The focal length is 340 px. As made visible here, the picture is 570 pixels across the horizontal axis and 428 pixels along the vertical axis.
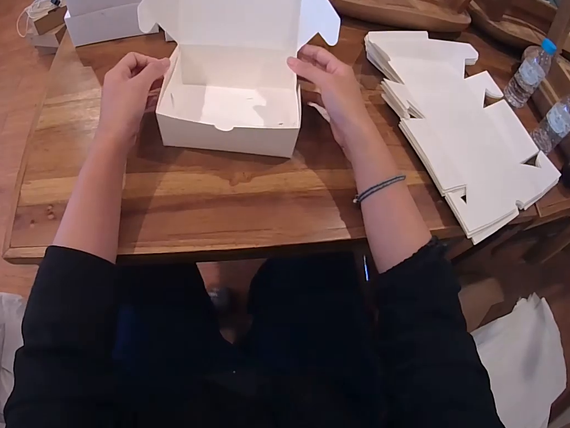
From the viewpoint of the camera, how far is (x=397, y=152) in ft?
1.533

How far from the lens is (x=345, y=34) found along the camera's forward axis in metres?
0.569

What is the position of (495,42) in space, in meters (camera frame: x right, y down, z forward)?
(0.534, -0.397, 0.631)

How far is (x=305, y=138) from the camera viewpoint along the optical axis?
45.0cm

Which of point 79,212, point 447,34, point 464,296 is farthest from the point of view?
point 464,296

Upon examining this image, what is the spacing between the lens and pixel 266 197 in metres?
0.398

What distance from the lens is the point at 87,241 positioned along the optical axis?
0.292 m

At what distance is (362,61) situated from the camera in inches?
21.41

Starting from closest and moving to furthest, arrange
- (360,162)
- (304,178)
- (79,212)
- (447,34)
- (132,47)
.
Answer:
(79,212), (360,162), (304,178), (132,47), (447,34)

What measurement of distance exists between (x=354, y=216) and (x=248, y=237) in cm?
12.8

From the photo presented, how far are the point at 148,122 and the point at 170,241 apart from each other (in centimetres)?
16.7

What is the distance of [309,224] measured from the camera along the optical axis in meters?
0.390

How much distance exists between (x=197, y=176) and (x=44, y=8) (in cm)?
159.2

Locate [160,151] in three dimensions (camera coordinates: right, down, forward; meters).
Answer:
(-0.156, -0.079, 0.404)

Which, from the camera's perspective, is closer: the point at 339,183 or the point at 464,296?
the point at 339,183

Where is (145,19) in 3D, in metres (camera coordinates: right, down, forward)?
(-0.162, -0.241, 0.343)

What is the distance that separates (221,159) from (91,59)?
0.308 metres

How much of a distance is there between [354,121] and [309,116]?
112 millimetres

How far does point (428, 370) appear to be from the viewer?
292mm

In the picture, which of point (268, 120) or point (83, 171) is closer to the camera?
point (83, 171)

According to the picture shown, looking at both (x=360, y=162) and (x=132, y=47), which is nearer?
(x=360, y=162)

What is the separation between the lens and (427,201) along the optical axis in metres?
0.435

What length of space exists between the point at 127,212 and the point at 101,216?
0.060 meters
